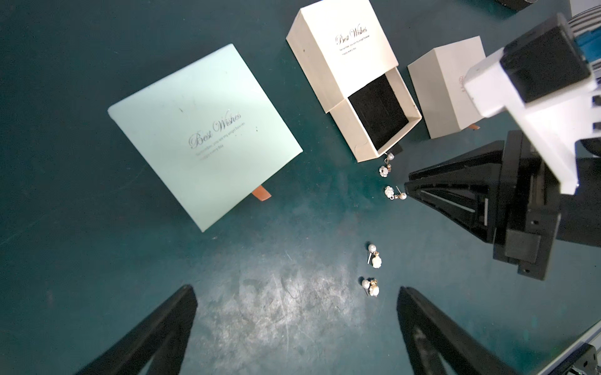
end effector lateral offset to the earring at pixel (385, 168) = 10 centimetres right.
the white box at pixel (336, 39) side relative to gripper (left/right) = Right.
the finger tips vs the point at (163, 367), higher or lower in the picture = Higher.
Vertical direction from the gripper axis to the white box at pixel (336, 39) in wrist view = Up.
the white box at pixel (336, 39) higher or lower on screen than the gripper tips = Higher.
